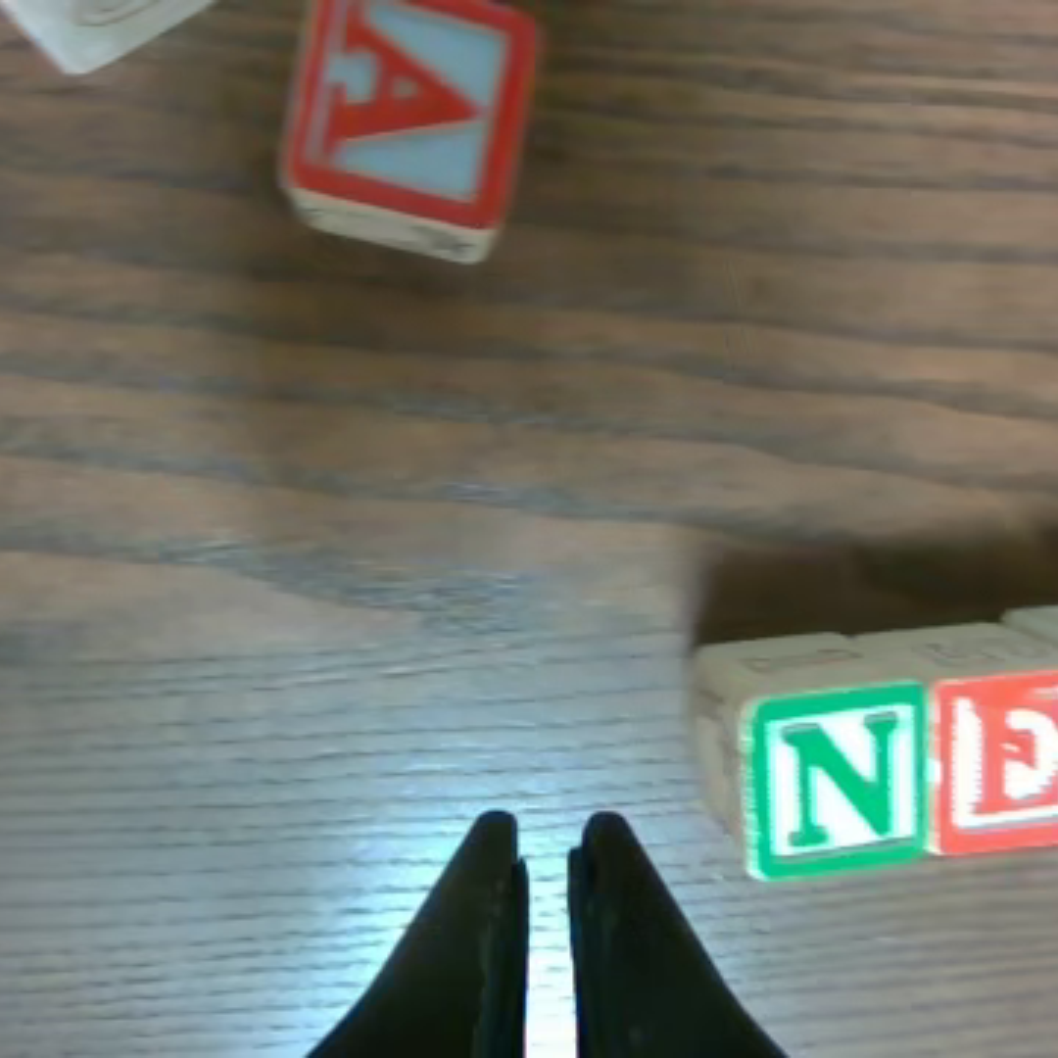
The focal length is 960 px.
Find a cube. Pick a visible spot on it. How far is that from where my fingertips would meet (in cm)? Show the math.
Where the fingertips would meet: at (532, 868), depth ≈ 9.5 cm
Cube: at (409, 119), depth ≈ 12.5 cm
Ahead = object depth - fingertip depth = 12.5 - 9.5 = 3.0 cm
Right of the fingertips ≈ -1.6 cm
Down from the fingertips ≈ -8.8 cm
Straight-line distance = √(ahead² + right² + down²) = √(3.0² + (-1.6)² + (-8.8)²) = 9.4 cm
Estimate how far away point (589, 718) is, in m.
0.17
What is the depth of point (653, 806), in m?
0.17
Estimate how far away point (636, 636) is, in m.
0.17
